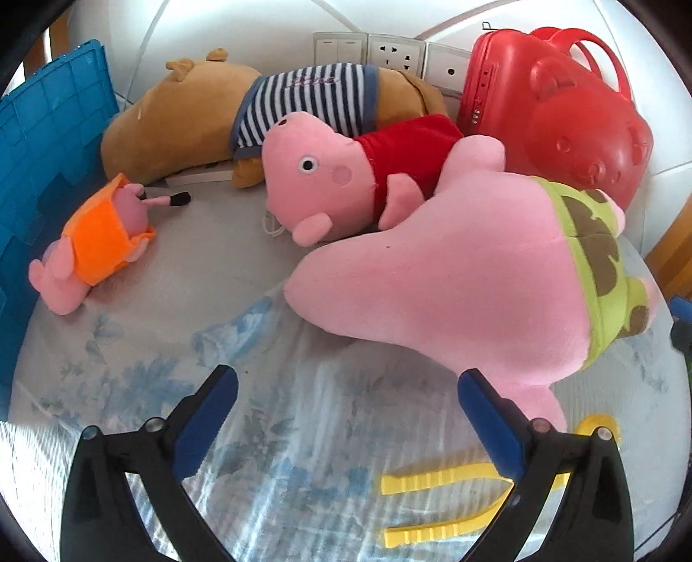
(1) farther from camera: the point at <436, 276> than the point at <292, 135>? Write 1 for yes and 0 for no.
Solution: 0
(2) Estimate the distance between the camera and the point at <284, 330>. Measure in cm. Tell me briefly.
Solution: Maybe 19.4 centimeters.
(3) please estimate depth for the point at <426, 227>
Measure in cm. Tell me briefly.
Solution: Somewhere near 13.6 centimeters.
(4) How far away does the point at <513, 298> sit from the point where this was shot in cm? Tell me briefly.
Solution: 11.4 centimeters from the camera.
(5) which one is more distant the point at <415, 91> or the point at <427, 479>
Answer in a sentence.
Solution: My answer is the point at <415, 91>.
